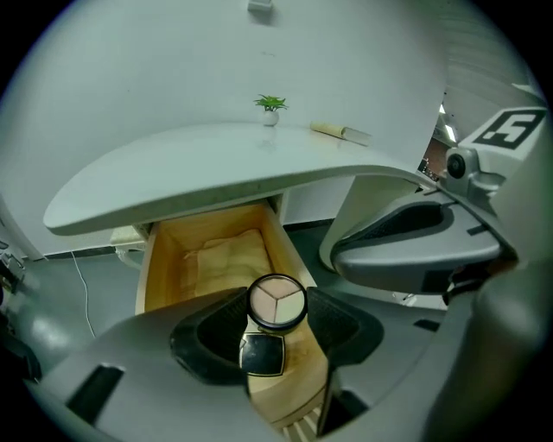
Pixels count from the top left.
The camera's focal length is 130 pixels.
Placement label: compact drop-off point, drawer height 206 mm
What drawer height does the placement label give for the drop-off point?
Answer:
The label gives a drawer height of 206 mm.
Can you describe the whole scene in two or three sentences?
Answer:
A wide-angle view shows a white curved table against a pale wall, with a small green plant and a pale yellowish item on top. Below it, a light wooden drawer is pulled open with a beige cloth inside. In the foreground, a gripper with dark fingers holds a round makeup compact, and parts of a white and grey robot are visible on the right.
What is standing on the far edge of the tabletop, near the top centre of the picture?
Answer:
A small potted plant
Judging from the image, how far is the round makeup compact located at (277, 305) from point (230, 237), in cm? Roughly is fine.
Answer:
about 22 cm
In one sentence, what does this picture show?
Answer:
A robot gripper holds an open makeup compact in front of a white table with an open wooden drawer.
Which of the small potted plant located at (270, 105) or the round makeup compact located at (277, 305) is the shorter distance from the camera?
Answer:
the round makeup compact
